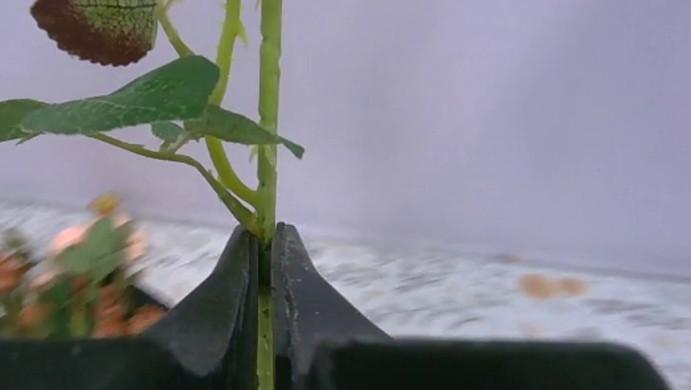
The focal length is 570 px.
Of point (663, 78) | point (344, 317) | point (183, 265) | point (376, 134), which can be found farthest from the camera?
point (183, 265)

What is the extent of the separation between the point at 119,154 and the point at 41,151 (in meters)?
0.13

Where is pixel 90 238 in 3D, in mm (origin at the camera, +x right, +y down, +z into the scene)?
(-306, 53, 655)

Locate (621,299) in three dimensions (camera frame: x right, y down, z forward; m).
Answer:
(0.316, 0.120, 0.715)

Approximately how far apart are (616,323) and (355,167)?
34.0cm

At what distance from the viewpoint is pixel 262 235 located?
0.13m

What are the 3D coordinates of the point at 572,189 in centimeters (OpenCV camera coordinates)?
(25.2, -0.7, 68.4)

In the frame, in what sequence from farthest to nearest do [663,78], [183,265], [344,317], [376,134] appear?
[183,265], [376,134], [663,78], [344,317]

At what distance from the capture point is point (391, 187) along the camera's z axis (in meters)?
0.72

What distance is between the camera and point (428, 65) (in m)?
0.60

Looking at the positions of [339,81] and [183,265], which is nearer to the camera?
[339,81]

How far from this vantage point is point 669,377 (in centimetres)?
64.4

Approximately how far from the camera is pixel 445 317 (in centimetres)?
69.3

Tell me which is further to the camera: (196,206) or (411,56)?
(196,206)

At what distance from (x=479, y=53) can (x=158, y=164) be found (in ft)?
1.42

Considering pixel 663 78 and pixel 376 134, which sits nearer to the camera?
pixel 663 78

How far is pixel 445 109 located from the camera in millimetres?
635

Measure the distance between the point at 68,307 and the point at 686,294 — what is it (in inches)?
28.05

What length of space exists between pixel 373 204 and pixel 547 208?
20.2cm

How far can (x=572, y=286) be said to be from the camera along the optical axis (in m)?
0.73

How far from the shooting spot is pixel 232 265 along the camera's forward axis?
4.35 inches

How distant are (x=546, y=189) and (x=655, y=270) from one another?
18.2 cm

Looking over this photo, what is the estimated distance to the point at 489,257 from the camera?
76.3 centimetres
